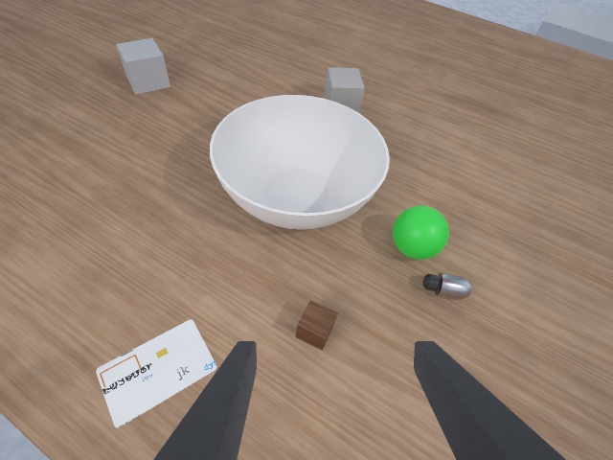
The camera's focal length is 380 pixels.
**Could you estimate how far the ball at pixel (420, 232) is from the camera?**
0.371 meters.

**Please tell me the depth of the bowl at pixel (299, 160) as seen from the camera.**
0.482 meters.

**Checking: how far is the card at pixel (154, 372) from my camera right now?**
0.319 meters.

**Which is the closer of the two, the surface at (608, 88) or the block at pixel (345, 87)?**
The block at pixel (345, 87).

**Which one is less deep in the scene, the surface at (608, 318) or the cube at pixel (315, 325)?**
The cube at pixel (315, 325).

**Distance of the bowl at pixel (299, 160) relative to the block at pixel (345, 87)?**
0.118 meters.

